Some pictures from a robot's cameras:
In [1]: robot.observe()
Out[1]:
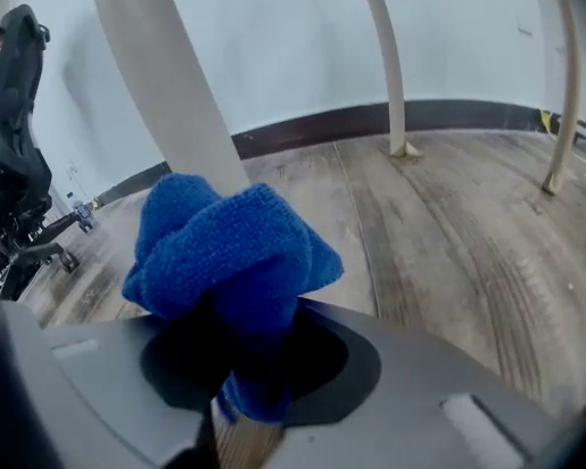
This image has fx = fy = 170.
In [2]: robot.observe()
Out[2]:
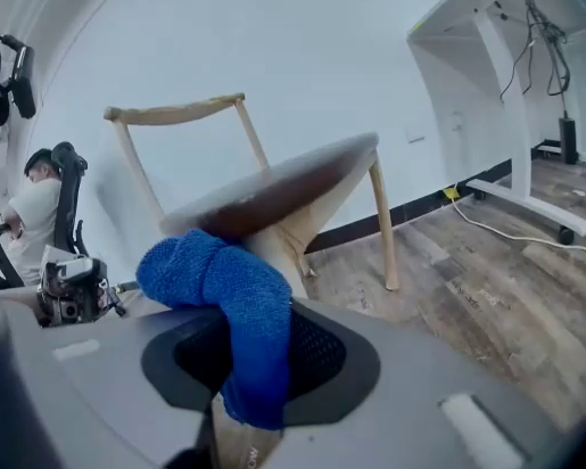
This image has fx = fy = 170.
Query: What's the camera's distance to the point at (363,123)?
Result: 583 millimeters
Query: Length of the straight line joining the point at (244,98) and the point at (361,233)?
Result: 702 millimeters
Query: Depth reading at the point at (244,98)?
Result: 420 millimeters
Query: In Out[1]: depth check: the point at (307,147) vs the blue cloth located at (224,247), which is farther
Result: The point at (307,147)
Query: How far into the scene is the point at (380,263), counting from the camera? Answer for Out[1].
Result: 156 millimeters
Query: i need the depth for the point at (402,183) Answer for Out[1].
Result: 234 millimeters
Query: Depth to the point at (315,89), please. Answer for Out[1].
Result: 347 millimeters
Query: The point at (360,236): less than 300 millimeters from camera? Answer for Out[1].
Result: Yes
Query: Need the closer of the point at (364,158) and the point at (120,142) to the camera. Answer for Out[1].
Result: The point at (364,158)
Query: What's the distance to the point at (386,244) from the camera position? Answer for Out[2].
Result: 425 millimeters
